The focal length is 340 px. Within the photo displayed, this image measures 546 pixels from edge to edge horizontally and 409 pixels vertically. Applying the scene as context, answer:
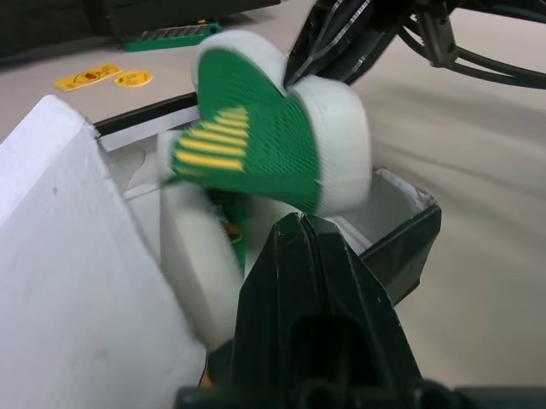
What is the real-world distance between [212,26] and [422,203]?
439 mm

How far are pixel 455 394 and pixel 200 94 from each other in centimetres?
16.2

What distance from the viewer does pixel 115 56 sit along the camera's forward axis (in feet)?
1.451

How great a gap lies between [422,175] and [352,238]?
0.123 meters

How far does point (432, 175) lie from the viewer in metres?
0.280

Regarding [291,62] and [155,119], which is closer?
[291,62]

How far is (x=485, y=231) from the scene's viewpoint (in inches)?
9.45

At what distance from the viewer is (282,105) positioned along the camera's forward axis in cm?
12.0

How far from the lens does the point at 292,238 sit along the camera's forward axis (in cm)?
7.7

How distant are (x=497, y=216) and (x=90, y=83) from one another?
432 millimetres

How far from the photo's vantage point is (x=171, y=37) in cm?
46.2

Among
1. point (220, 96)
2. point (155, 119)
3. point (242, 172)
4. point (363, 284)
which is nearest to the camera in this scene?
point (363, 284)

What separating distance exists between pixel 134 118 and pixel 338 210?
0.500 ft

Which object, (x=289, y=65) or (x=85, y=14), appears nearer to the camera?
(x=289, y=65)

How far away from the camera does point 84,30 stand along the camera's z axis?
417 mm

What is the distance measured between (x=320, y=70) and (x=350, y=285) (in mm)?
108

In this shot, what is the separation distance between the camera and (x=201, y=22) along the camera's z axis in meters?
0.478

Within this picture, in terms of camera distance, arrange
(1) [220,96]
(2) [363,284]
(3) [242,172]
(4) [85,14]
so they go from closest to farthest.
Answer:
(2) [363,284]
(3) [242,172]
(1) [220,96]
(4) [85,14]

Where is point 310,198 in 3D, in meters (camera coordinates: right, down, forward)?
(0.012, -0.002, 0.107)

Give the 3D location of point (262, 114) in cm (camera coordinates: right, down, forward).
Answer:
(-0.4, -3.4, 12.5)

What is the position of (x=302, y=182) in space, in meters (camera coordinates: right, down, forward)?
(0.009, -0.007, 0.107)

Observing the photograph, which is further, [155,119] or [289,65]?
[155,119]

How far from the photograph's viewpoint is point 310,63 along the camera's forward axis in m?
0.137
